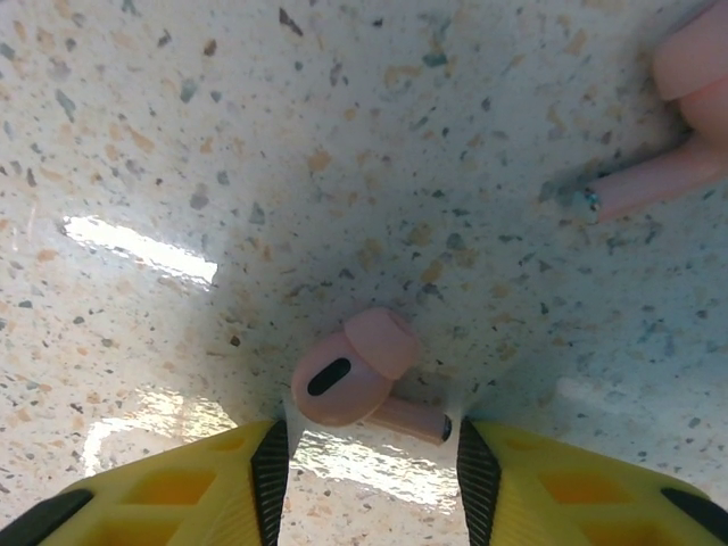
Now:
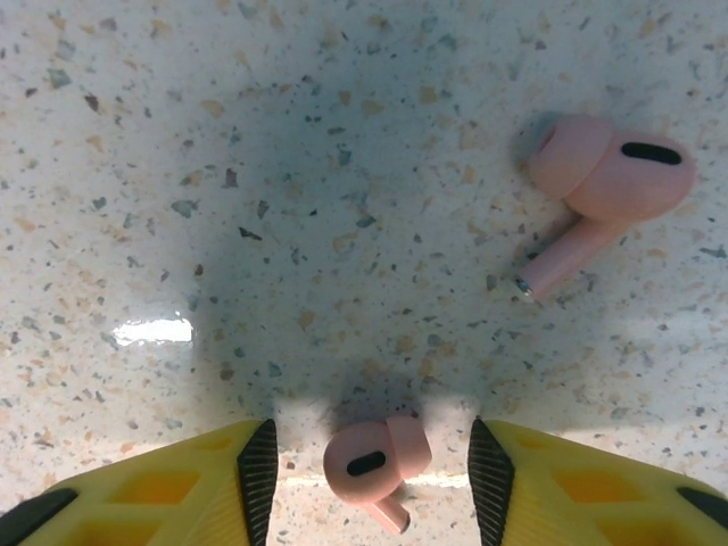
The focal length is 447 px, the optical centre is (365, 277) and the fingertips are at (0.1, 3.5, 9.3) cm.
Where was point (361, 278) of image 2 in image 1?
[402, 131]
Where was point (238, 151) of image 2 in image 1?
out of view
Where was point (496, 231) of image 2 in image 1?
[577, 129]
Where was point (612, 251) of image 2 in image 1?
[690, 204]
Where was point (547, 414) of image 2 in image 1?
[540, 374]
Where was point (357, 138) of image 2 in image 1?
out of view
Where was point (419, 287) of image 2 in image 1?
[464, 168]
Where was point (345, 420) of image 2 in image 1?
[318, 308]
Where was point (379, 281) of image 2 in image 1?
[421, 143]
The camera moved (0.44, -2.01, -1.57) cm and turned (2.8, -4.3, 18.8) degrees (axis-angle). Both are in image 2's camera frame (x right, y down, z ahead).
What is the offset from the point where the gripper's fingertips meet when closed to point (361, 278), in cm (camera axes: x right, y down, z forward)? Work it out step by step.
In image 1: (402, 131)
Lens distortion: small
Corrected for the turn = (402, 131) rotated by (-2.8, 4.3, -18.8) degrees = (389, 144)
Disparity in y = 144 - 278 = -134 px
Pixels from centre = 144 - 277 = -133 px
Depth = (focal length × move down - pixels from centre × move ahead) / disparity = (447 × (-2.01) - (-133) × (-1.57)) / (-134) = (-898.47 - 208.81) / (-134) = -1107.28 / (-134) = 8.3 cm
Right of the camera = (x - centre x) × depth / focal length = (361 - 365) × 8.3 / 447 = -0.1 cm
Down from the camera = (y - centre y) × depth / focal length = (278 - 277) × 8.3 / 447 = 0.0 cm
From the fingertips = (right, down, depth) - fingertips = (-0.1, 0.0, 8.3) - (0.1, 3.5, 9.3) = (-0.2, -3.5, -1.0) cm
Would closing now pinch that exact spot? no
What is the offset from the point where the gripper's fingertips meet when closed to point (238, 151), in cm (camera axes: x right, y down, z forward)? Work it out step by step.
In image 1: out of view, so can't triangulate
Estimated depth ≈ 7.4 cm
Right of the camera = (x - centre x) × depth / focal length = (238 - 365) × 7.4 / 447 = -2.1 cm
Down from the camera = (y - centre y) × depth / focal length = (151 - 277) × 7.4 / 447 = -2.1 cm
From the fingertips = (right, down, depth) - fingertips = (-2.1, -2.1, 7.4) - (0.1, 3.5, 9.3) = (-2.2, -5.6, -1.9) cm
Would closing now pinch that exact spot? no
